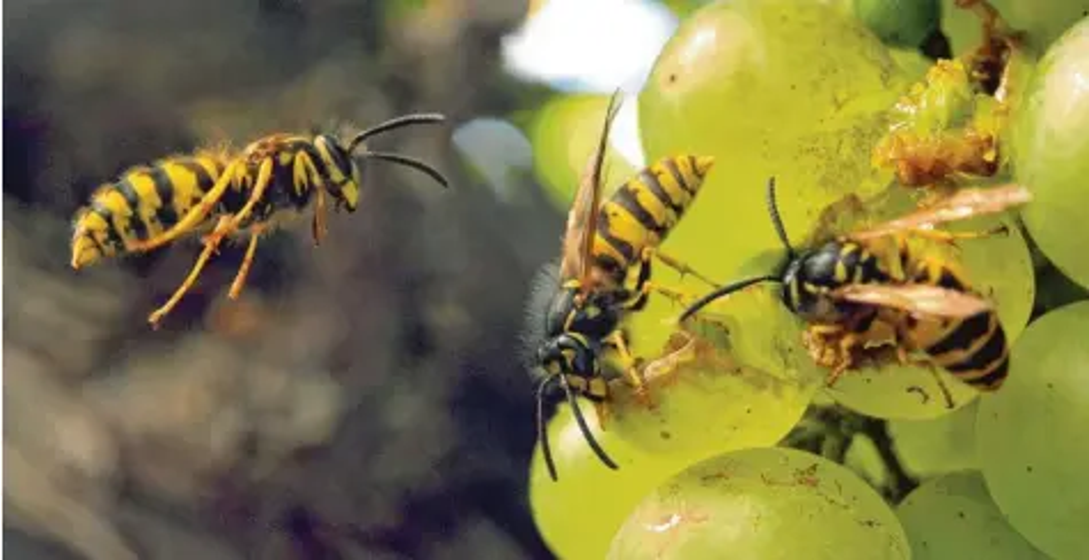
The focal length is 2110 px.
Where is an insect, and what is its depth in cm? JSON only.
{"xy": [606, 278], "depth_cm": 13.2}
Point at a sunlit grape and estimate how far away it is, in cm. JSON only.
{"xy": [721, 382], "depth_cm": 11.7}
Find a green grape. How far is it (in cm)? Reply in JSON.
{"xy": [986, 278], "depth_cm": 10.9}
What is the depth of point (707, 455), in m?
0.12
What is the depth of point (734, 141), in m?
0.12
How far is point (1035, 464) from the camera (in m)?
0.11
